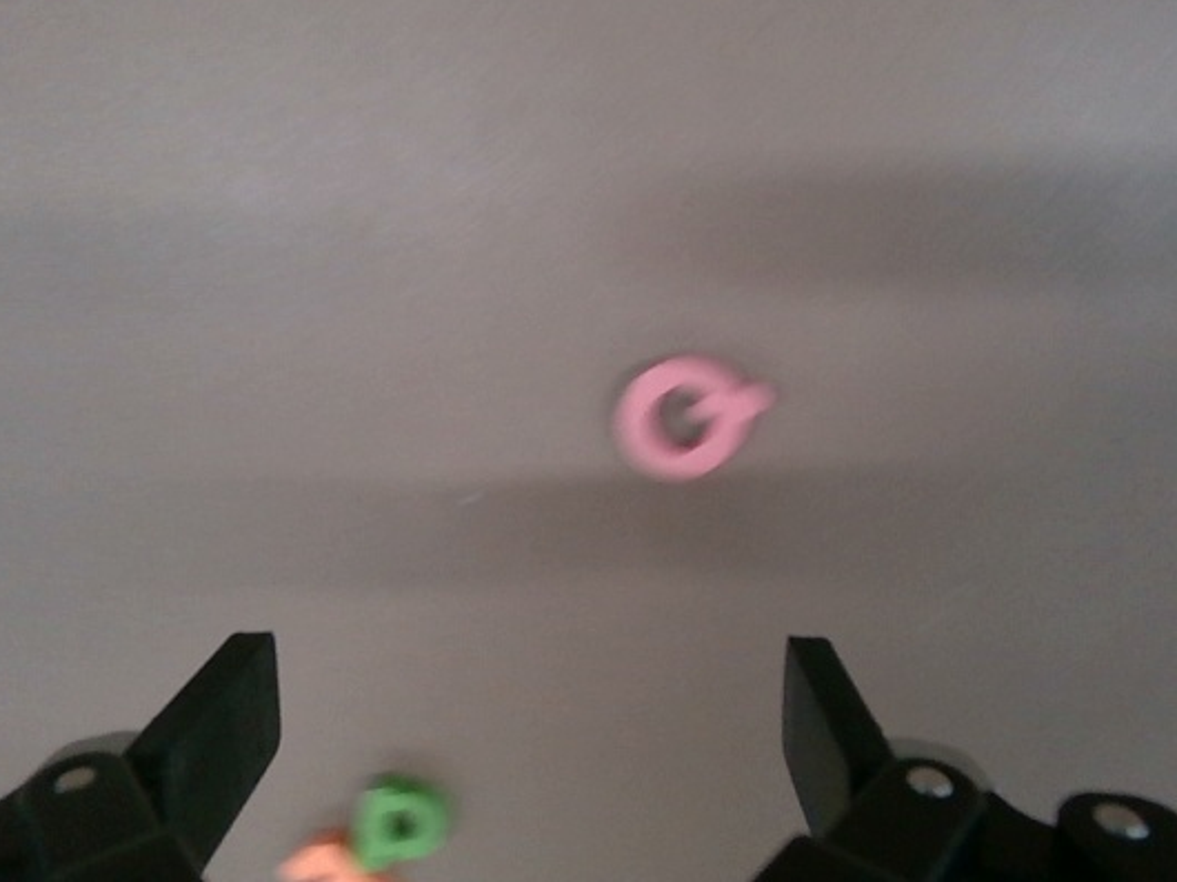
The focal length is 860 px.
Tell me the width of the pink letter at (685,421) in the real world. Use millimeters. Answer: 35
how far away is the green letter at (398,820) from the camera in this shot
Use millimeters. Answer: 275
I need the actual distance from the pink letter at (685,421) to the green letter at (398,820), not the on-screen one. Use millimeters. Answer: 161
